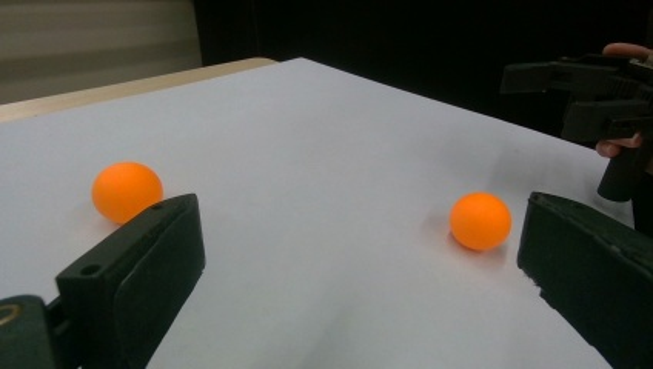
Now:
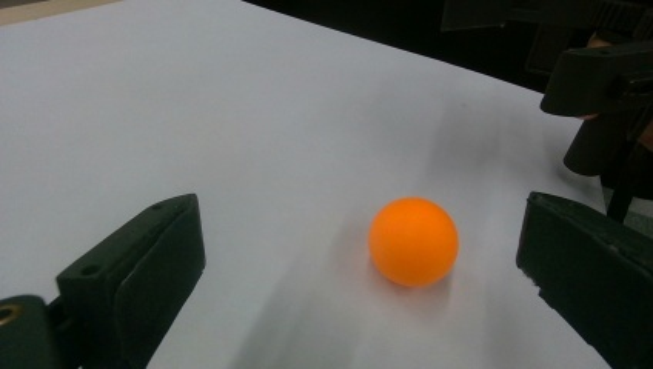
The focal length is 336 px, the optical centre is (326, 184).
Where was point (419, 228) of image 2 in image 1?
[485, 208]
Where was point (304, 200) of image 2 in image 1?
[401, 199]
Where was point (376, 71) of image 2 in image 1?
[446, 123]
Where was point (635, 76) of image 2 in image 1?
[616, 120]
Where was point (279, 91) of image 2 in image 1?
[376, 133]
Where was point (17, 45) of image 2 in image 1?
[205, 96]
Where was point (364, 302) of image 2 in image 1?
[446, 257]
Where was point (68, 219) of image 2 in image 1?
[261, 194]
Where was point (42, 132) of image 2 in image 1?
[233, 147]
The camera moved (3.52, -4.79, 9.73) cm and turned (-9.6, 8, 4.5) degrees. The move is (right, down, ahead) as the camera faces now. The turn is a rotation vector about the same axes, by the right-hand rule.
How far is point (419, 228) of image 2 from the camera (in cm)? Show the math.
Same point in image 1: (485, 208)
Lens distortion: small
Without the rotation = (485, 208) rotated by (9.6, -8, -4.5) degrees = (431, 142)
Disparity in y = 142 - 228 = -86 px
Pixels from centre = 142 - 184 = -42 px
Depth = (focal length * move down - pixels from centre * move ahead) / disparity = (336 * (-4.79) - (-42) * 9.73) / (-86) = (-1609.44 - (-408.66)) / (-86) = -1200.78 / (-86) = 14.0 cm
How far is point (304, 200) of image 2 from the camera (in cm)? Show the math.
Same point in image 1: (401, 199)
Lens distortion: small
Without the rotation = (401, 199) rotated by (9.6, -8, -4.5) degrees = (352, 139)
Disparity in y = 139 - 200 = -61 px
Pixels from centre = 139 - 184 = -45 px
Depth = (focal length * move down - pixels from centre * move ahead) / disparity = (336 * (-4.79) - (-45) * 9.73) / (-61) = (-1609.44 - (-437.85)) / (-61) = -1171.59 / (-61) = 19.2 cm
